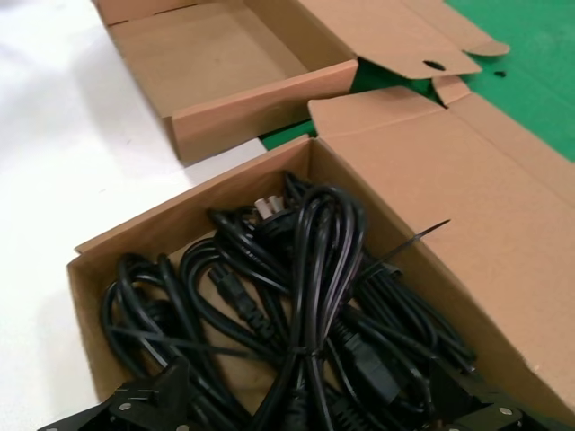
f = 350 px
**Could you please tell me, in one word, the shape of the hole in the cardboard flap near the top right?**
Oval

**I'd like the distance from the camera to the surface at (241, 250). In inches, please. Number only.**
9.4

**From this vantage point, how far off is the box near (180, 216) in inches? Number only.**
9.6

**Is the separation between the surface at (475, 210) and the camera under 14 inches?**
yes

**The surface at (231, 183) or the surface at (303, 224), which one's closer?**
surface at (303, 224)

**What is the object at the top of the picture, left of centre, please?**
It is an open, empty cardboard box.

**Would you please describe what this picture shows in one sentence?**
Two open cardboard boxes sit on a white and green surface, the nearer one holding bundled black power cords and the farther one empty, with parts of a black gripper visible at the bottom edge.

